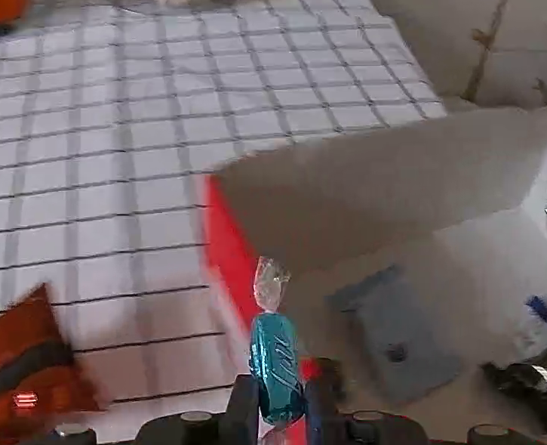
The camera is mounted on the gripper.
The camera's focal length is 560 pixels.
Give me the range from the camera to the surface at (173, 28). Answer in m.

about 0.623 m

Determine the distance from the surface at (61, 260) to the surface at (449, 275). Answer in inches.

about 11.0 in

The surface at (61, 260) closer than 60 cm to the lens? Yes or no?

yes

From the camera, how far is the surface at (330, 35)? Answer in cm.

about 63.8 cm

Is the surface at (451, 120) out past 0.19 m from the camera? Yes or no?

yes

